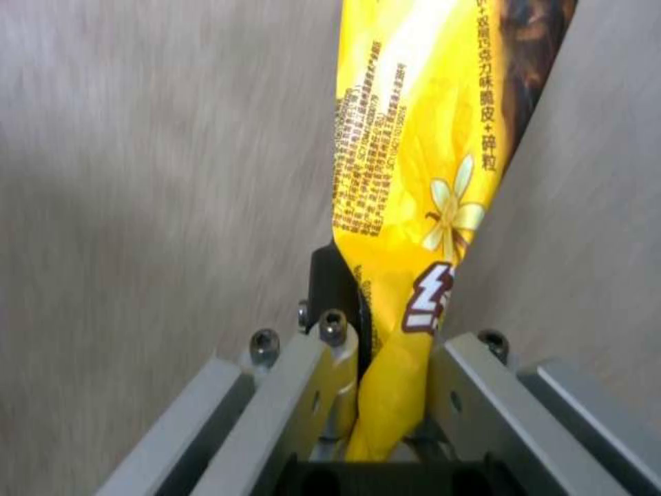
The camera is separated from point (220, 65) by 0.185 m.
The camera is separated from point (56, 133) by 0.168 m.
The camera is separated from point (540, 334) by 0.127 m.
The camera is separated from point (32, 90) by 0.181 m.
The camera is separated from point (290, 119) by 0.171 m.
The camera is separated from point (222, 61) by 0.185 m.
